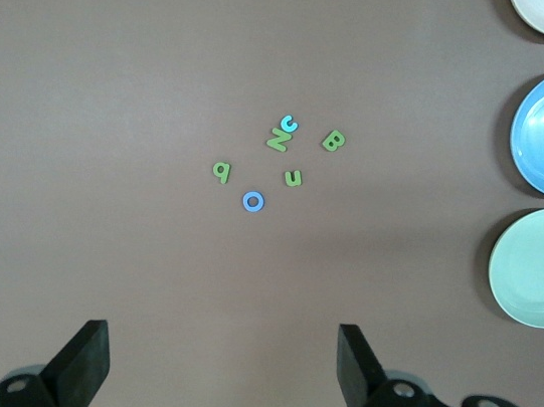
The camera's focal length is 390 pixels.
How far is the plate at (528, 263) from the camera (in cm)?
63.7
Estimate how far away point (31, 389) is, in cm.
10.3
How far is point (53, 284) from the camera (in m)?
0.66
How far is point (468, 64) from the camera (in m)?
0.60
